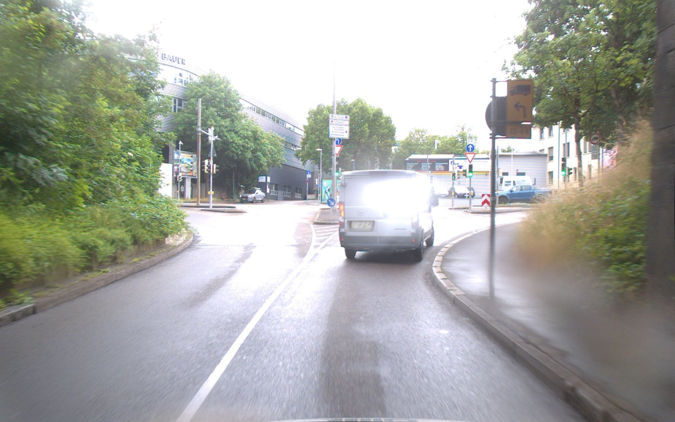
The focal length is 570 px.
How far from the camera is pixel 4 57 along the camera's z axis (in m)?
11.1

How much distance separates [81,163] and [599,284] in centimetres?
1267

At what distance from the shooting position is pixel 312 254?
15.7 meters

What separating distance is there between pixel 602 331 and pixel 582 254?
8.37 feet

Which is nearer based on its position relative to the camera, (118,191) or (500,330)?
(500,330)

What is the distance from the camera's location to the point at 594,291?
26.1 ft

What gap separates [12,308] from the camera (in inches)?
291

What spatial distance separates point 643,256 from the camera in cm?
758

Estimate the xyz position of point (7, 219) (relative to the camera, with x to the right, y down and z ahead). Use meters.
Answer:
(-5.48, 0.19, 9.28)

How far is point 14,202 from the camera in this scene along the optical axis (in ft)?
34.0

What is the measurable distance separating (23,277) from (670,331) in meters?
8.42

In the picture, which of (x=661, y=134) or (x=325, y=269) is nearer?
(x=661, y=134)

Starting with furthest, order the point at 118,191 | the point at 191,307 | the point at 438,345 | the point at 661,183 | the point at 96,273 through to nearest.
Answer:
1. the point at 118,191
2. the point at 96,273
3. the point at 191,307
4. the point at 661,183
5. the point at 438,345

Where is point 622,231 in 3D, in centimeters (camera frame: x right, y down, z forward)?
(409, 34, 832)

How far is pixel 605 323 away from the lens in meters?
6.91

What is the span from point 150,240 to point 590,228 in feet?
33.1

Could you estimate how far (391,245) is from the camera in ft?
44.4

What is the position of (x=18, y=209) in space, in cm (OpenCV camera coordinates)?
(-593, 3, 1039)

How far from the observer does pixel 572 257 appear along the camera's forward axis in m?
8.82

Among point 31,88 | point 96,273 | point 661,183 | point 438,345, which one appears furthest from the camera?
point 31,88

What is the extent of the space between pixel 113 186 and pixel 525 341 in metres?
13.1

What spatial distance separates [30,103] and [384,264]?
319 inches

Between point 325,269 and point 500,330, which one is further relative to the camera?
point 325,269
